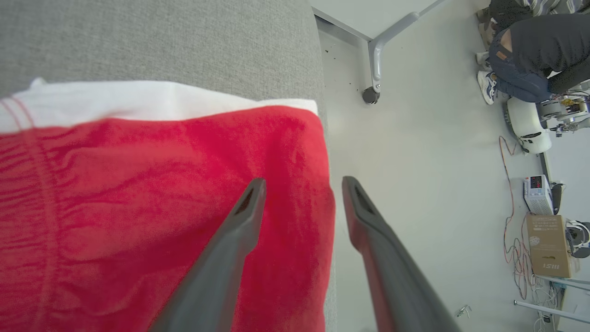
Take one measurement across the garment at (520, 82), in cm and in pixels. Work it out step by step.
Actual span ~ 52.2 cm
Opposite edges: (490, 47), (538, 102)
Span in pixels = sqrt((538 - 490)**2 + (102 - 47)**2) = 73 px
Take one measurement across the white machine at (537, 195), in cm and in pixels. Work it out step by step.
Actual span ~ 33.3 cm
Opposite edges: (535, 176), (540, 214)
Span in pixels = sqrt((540 - 535)**2 + (214 - 176)**2) = 38 px
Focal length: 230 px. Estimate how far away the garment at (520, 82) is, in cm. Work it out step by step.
Depth = focal length * actual span / span in pixels = 230 * 52.2 / 73 = 164.5 cm
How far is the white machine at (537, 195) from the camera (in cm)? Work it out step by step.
Depth = focal length * actual span / span in pixels = 230 * 33.3 / 38 = 201.6 cm
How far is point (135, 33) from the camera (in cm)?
14.0
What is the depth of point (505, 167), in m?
1.773
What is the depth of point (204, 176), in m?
0.147
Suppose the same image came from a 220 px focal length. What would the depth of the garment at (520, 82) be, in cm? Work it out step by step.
Depth = focal length * actual span / span in pixels = 220 * 52.2 / 73 = 157.3 cm
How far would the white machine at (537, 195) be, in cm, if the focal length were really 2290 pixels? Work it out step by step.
Depth = focal length * actual span / span in pixels = 2290 * 33.3 / 38 = 2006.8 cm
